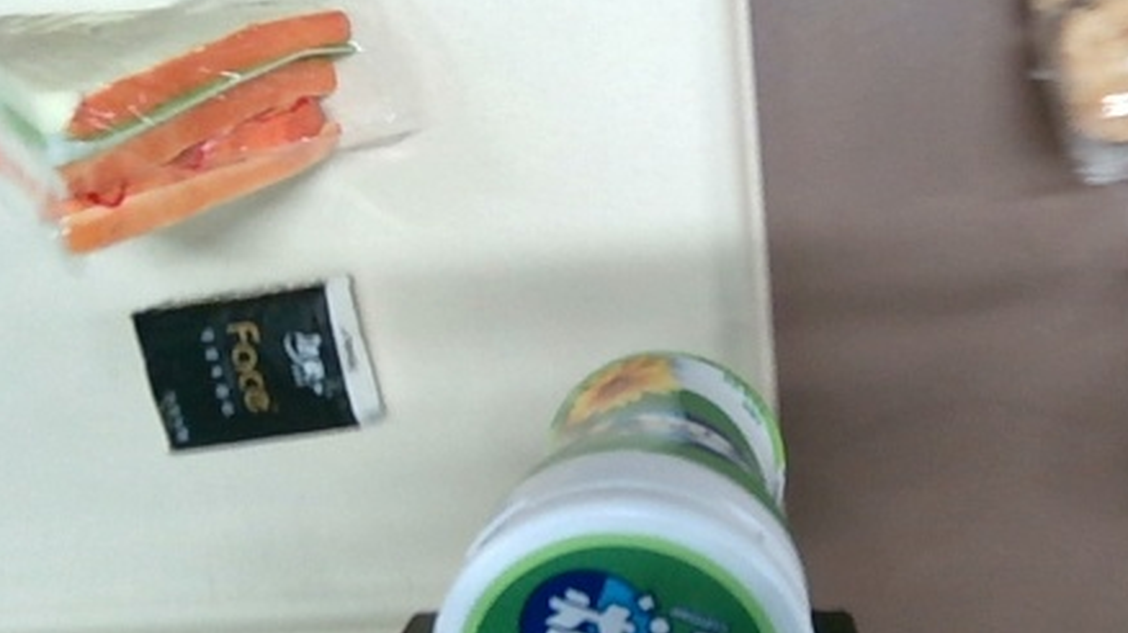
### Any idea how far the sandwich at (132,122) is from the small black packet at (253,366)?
10.3 cm

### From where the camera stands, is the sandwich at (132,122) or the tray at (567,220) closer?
The sandwich

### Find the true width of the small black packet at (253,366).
5.1 cm

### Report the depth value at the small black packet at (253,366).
34.3 cm

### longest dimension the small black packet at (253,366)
7.4 cm

